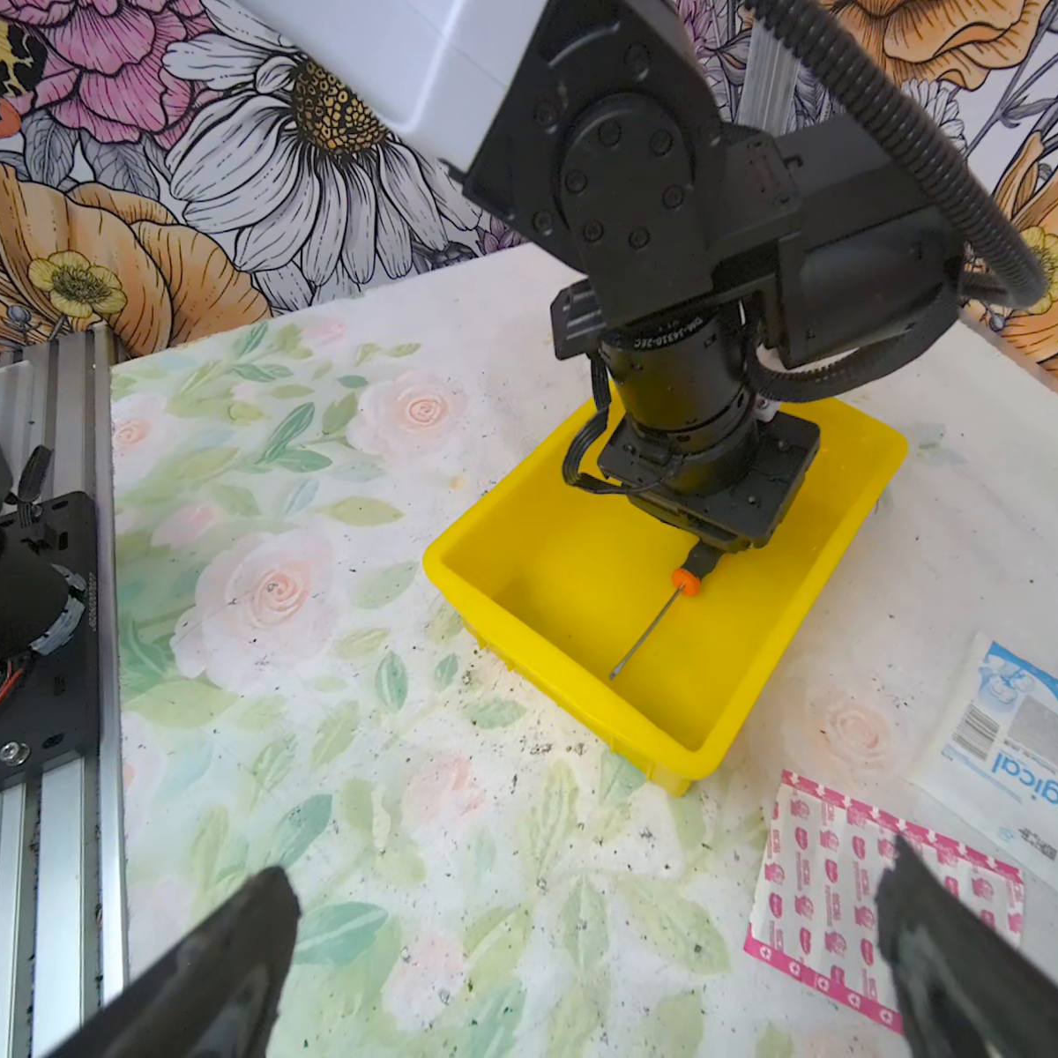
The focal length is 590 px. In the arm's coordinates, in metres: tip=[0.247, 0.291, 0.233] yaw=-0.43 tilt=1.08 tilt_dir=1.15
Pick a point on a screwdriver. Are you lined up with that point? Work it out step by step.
Screwdriver: pixel (686, 583)
Spot straight below the gripper: (595, 966)
Error right in the picture: about 0.060 m
Error up in the picture: about 0.187 m
Picture right, in the arm's axes = (cos(yaw), sin(yaw)) = (cos(-0.43), sin(-0.43)) = (0.909, -0.417)
Picture up, in the arm's axes = (-sin(yaw), cos(yaw)) = (0.417, 0.909)
Move = error right * picture right + error up * picture up = 0.060 * (0.909, -0.417) + 0.187 * (0.417, 0.909) = (0.133, 0.145) m
New position = tip + move = (0.247, 0.291) + (0.133, 0.145) = (0.380, 0.436) m
Length of the move = sqrt(0.133^2 + 0.145^2) = 0.197 m
Lined up (within 0.02 m)? 0.197 >= 0.02, so no
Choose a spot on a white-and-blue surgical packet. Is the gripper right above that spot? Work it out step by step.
White-and-blue surgical packet: pixel (1041, 770)
Spot straight below the gripper: (595, 966)
Error right in the picture: about 0.240 m
Error up in the picture: about 0.078 m
Picture right, in the arm's axes = (cos(yaw), sin(yaw)) = (cos(-0.43), sin(-0.43)) = (0.909, -0.417)
Picture up, in the arm's axes = (-sin(yaw), cos(yaw)) = (0.417, 0.909)
Move = error right * picture right + error up * picture up = 0.240 * (0.909, -0.417) + 0.078 * (0.417, 0.909) = (0.251, -0.029) m
New position = tip + move = (0.247, 0.291) + (0.251, -0.029) = (0.498, 0.262) m
Length of the move = sqrt(0.251^2 + (-0.029)^2) = 0.253 m
Lined up (within 0.02 m)? 0.253 >= 0.02, so no
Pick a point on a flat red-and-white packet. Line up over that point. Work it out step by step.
Flat red-and-white packet: pixel (830, 860)
Spot straight below the gripper: (595, 966)
Error right in the picture: about 0.119 m
Error up in the picture: about 0.040 m
Picture right, in the arm's axes = (cos(yaw), sin(yaw)) = (cos(-0.43), sin(-0.43)) = (0.909, -0.417)
Picture up, in the arm's axes = (-sin(yaw), cos(yaw)) = (0.417, 0.909)
Move = error right * picture right + error up * picture up = 0.119 * (0.909, -0.417) + 0.040 * (0.417, 0.909) = (0.125, -0.013) m
New position = tip + move = (0.247, 0.291) + (0.125, -0.013) = (0.372, 0.278) m
Length of the move = sqrt(0.125^2 + (-0.013)^2) = 0.126 m
Lined up to begin with (within 0.02 m)? 0.126 >= 0.02, so no
